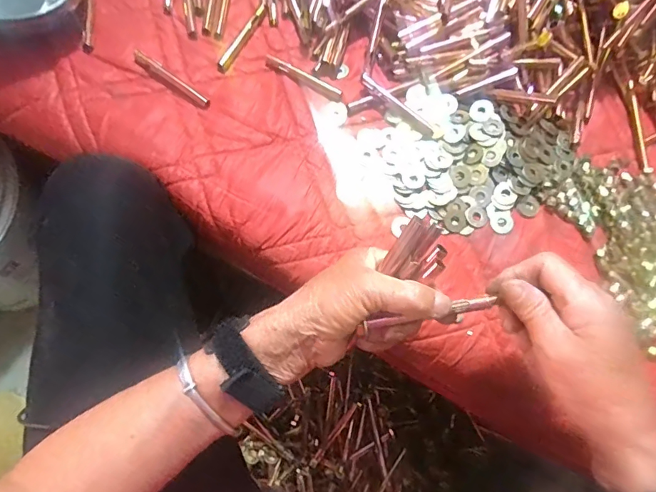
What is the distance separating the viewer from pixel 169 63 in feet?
1.50

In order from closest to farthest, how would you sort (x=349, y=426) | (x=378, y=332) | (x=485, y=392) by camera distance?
1. (x=378, y=332)
2. (x=485, y=392)
3. (x=349, y=426)

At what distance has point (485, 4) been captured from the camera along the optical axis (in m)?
0.46

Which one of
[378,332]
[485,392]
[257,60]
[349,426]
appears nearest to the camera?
[378,332]

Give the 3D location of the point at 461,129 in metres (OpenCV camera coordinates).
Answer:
(0.134, -0.116, 0.441)

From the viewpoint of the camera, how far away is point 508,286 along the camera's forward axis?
0.29 m

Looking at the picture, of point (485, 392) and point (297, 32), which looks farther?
point (297, 32)

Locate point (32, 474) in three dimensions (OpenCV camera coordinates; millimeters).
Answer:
(-184, 142, 275)

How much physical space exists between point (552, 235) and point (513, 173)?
7.1 centimetres

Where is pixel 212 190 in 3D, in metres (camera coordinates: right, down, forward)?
(-0.110, -0.053, 0.418)

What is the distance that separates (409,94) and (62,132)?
0.35 metres

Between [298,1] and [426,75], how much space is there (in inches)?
6.37

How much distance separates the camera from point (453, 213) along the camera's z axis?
423 millimetres

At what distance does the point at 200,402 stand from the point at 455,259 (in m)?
0.26

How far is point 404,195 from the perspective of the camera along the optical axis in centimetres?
42.9

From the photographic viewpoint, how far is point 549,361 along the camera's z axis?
27.2 centimetres

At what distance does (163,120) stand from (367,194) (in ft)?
0.70

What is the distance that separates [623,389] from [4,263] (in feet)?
2.50

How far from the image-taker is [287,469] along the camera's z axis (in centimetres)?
63.7

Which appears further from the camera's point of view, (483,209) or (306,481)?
(306,481)

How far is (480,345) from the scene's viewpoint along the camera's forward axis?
389mm

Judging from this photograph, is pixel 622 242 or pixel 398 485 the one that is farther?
pixel 398 485

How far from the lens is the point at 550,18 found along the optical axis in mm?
456
